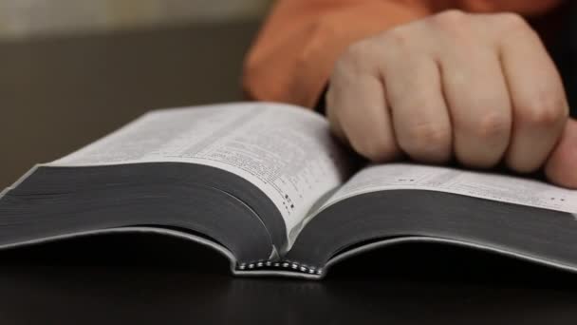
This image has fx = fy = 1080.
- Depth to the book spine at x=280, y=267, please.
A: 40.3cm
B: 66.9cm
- A
